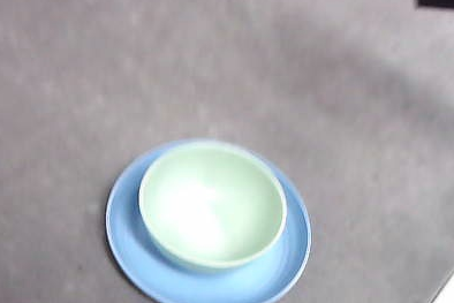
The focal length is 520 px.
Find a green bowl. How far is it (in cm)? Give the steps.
Pixel: (211, 202)
Edge pixels: (173, 147), (249, 260)
Size in the image = √((249 − 173)² + (260 − 147)²) = 136 px
Physical size ≈ 13.2 cm
Depth = focal length × physical size / size in the image = 520 × 13.2 / 136 = 50.5 cm
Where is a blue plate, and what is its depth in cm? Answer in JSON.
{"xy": [236, 292], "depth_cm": 48.4}
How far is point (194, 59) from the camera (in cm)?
67.7
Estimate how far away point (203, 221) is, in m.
0.523
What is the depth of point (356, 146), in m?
0.634
